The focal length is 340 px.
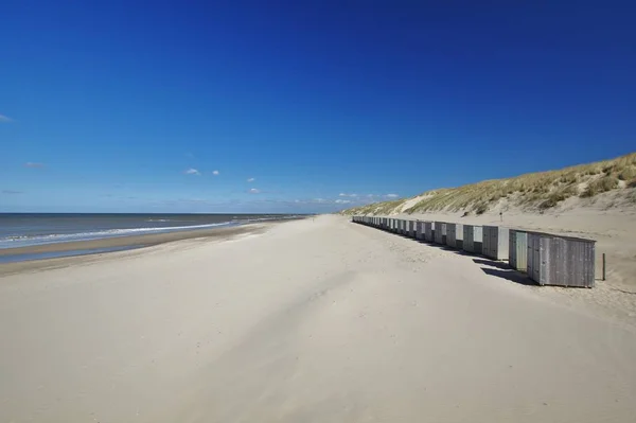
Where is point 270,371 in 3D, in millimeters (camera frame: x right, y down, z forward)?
(-581, 1972, 4133)

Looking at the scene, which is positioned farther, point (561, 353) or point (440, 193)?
point (440, 193)

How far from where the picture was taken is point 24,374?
423 centimetres

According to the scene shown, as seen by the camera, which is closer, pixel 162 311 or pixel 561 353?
pixel 561 353

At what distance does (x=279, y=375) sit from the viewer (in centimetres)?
403

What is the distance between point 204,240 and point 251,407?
2271 centimetres

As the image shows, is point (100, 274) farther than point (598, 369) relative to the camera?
Yes

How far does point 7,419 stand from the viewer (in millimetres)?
3420

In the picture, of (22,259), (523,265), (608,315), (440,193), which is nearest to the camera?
(608,315)

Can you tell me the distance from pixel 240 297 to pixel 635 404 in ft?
20.9

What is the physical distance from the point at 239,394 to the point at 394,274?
6548 millimetres

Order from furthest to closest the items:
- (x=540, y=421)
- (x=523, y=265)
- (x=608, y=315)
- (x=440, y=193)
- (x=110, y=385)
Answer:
1. (x=440, y=193)
2. (x=523, y=265)
3. (x=608, y=315)
4. (x=110, y=385)
5. (x=540, y=421)

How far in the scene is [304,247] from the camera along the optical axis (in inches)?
666

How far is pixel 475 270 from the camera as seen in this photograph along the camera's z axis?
32.1 feet

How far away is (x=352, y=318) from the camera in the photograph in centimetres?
584

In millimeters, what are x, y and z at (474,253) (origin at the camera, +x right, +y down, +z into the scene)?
(6193, 1679, 13289)

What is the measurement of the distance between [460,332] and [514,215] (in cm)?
2179

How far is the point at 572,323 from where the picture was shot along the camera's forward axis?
531cm

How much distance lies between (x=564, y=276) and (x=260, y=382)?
7.22 meters

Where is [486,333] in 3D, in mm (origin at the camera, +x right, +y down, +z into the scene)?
(2527, 1834, 5047)

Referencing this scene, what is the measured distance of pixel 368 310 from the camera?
246 inches

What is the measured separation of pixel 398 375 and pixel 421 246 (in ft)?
43.7

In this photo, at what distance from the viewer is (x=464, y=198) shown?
122 feet
